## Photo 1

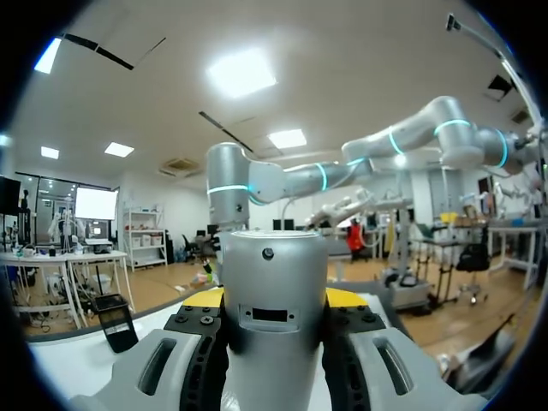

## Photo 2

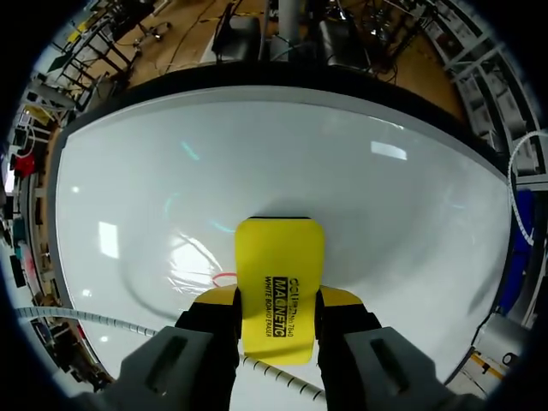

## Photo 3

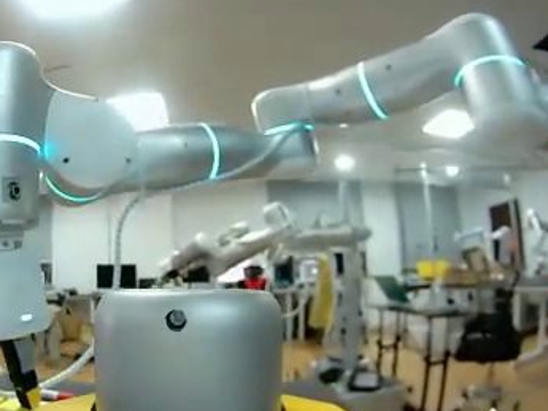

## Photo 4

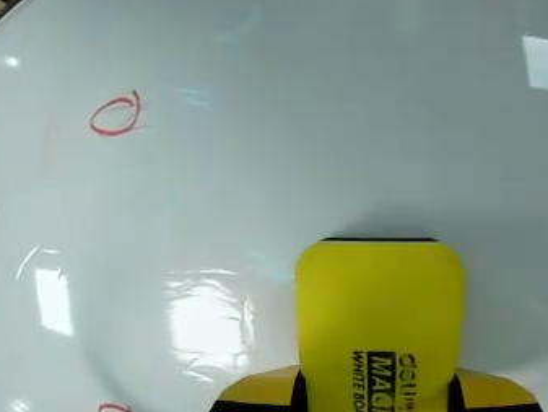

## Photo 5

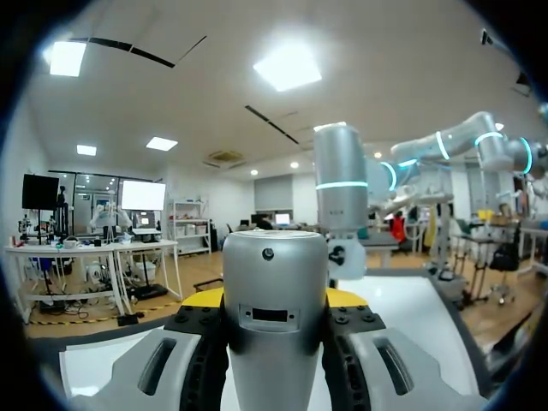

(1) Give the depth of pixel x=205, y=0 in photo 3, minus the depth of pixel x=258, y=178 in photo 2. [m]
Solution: 1.74m.
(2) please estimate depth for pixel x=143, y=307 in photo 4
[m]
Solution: Approx. 0.15m.
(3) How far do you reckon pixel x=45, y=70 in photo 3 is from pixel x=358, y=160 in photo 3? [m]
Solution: Approx. 4.11m.
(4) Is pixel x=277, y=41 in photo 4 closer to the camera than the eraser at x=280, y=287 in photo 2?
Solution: No.
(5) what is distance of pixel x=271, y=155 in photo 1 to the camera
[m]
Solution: Approx. 3.98m.
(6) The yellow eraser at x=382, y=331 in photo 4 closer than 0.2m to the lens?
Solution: Yes.
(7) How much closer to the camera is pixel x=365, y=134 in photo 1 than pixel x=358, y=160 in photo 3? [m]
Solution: 1.94m.
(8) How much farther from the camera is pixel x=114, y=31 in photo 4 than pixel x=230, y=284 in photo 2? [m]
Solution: 0.04m.
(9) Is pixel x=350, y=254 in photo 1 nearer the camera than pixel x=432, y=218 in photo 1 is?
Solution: Yes.
